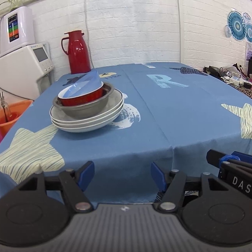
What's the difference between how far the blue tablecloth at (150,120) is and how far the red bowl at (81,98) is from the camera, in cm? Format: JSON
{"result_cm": 4.7}
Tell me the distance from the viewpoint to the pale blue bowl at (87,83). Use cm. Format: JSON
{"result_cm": 30.7}
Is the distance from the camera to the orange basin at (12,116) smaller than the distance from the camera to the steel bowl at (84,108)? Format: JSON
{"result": false}
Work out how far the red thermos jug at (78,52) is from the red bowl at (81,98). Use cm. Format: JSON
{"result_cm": 68.0}
